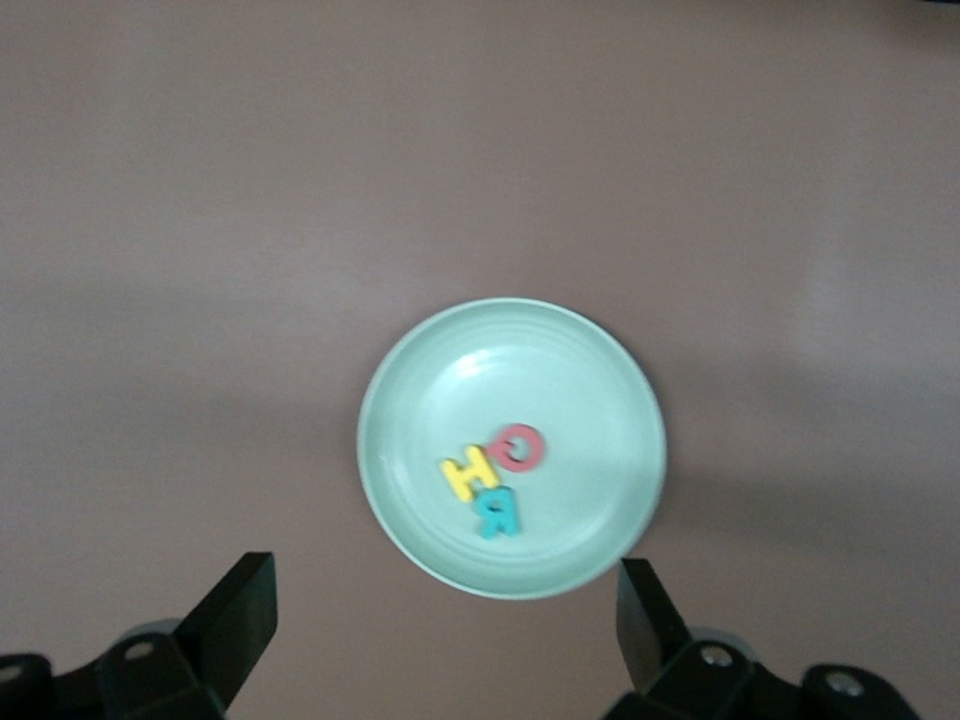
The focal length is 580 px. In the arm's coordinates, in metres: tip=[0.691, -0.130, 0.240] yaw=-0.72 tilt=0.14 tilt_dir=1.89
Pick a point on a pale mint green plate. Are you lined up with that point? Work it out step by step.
Pale mint green plate: pixel (488, 366)
Going straight down, the gripper lands at: (511, 450)
Error right in the picture ≈ -0.015 m
Error up in the picture ≈ 0.057 m
Picture right, in the arm's axes = (cos(yaw), sin(yaw)) = (cos(-0.72), sin(-0.72)) = (0.752, -0.659)
Picture up, in the arm's axes = (-sin(yaw), cos(yaw)) = (0.659, 0.752)
Move = error right × picture right + error up × picture up = -0.015 × (0.752, -0.659) + 0.057 × (0.659, 0.752) = (0.026, 0.053) m
New position = tip + move = (0.691, -0.130) + (0.026, 0.053) = (0.717, -0.077) m
Length of the move = √(0.026² + 0.053²) = 0.059 m
Lined up (within 0.02 m)? 0.059 ≥ 0.02, so no
